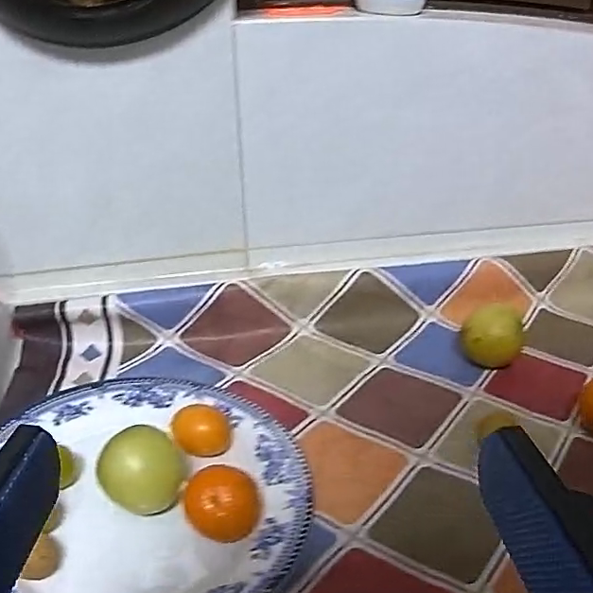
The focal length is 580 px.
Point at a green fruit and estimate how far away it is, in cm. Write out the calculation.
Position in the image: (141, 469)
Edge pixels: (104, 448), (180, 489)
Size in pixels = sqrt((180 - 104)^2 + (489 - 448)^2) = 86 px
True size ≈ 4.5 cm
Depth = focal length * true size / size in pixels = 580 * 4.5 / 86 = 30.3 cm
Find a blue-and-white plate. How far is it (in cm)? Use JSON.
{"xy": [141, 589], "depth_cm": 25.4}
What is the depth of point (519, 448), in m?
0.097
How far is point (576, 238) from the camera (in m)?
0.500
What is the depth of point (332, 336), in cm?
46.0
